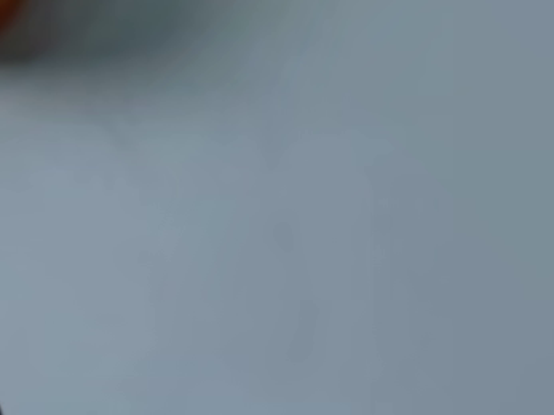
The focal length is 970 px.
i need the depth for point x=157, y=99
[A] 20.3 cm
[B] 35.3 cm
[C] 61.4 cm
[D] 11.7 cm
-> [B] 35.3 cm
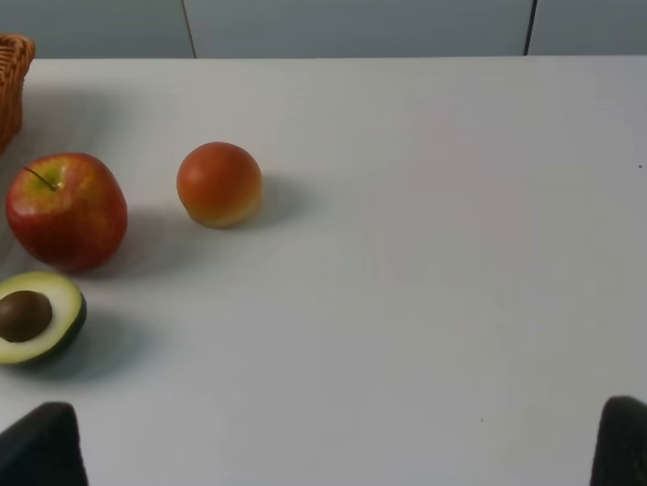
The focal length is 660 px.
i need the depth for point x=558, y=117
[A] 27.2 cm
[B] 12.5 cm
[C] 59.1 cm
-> [C] 59.1 cm
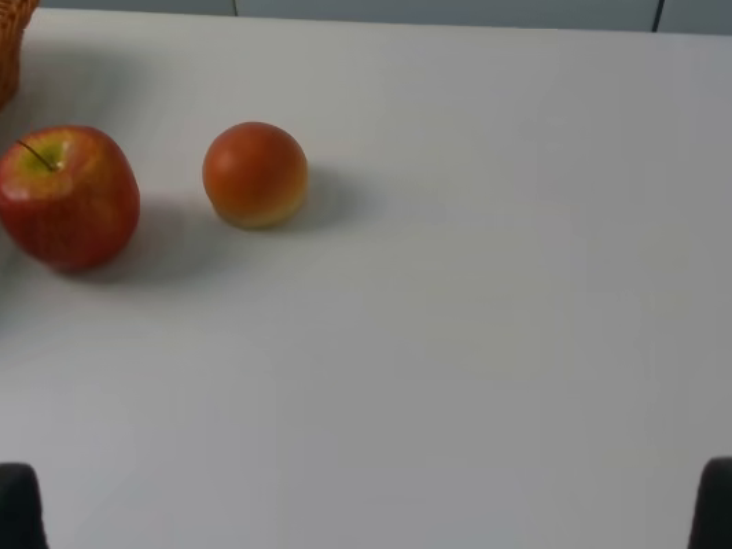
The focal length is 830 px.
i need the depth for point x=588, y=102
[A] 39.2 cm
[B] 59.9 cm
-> [B] 59.9 cm
